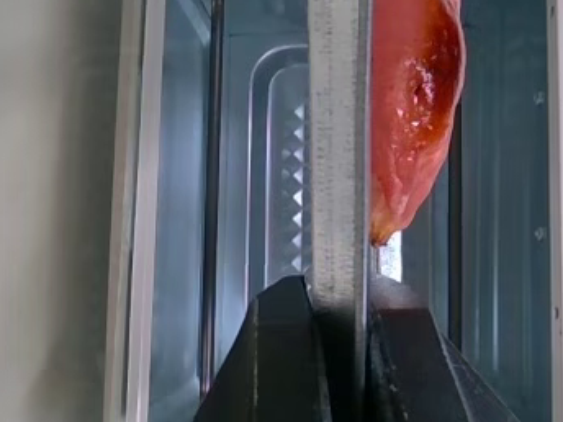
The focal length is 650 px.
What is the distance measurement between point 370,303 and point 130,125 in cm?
16.2

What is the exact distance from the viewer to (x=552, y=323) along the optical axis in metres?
0.229

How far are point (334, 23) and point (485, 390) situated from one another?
44 millimetres

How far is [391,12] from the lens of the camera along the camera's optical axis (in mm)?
95

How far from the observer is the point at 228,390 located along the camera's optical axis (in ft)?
0.211

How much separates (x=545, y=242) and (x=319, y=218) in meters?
0.183

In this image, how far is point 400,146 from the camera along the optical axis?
9.2 centimetres

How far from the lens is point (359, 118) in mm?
76

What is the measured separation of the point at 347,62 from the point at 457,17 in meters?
0.036

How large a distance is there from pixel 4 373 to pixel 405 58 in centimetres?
21.7

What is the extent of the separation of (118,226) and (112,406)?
0.062 meters

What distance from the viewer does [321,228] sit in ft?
0.251

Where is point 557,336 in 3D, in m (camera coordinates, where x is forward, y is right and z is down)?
(0.225, 0.096, 0.044)

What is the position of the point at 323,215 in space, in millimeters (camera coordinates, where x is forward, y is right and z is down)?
(77, 5, 1)

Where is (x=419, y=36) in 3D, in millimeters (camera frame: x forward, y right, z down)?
(97, 20, -26)

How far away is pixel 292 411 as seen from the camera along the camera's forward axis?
0.062m

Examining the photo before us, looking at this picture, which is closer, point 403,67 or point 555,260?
point 403,67

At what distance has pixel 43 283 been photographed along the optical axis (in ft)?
0.860

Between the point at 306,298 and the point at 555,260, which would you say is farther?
the point at 555,260

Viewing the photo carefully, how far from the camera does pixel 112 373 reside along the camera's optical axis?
0.218 metres

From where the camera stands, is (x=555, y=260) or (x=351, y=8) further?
(x=555, y=260)
